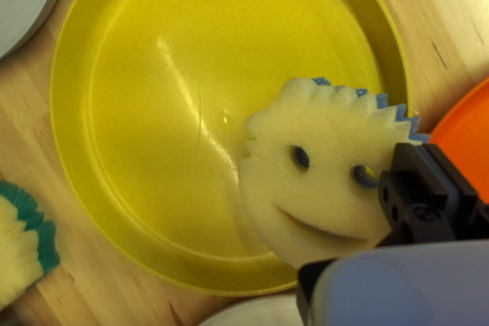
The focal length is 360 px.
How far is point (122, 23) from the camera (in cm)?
26.3
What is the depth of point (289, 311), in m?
0.287
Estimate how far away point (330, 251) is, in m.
0.179
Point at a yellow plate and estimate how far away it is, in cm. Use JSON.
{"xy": [180, 54], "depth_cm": 26.2}
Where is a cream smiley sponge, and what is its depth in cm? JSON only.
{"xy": [328, 130], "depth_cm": 16.3}
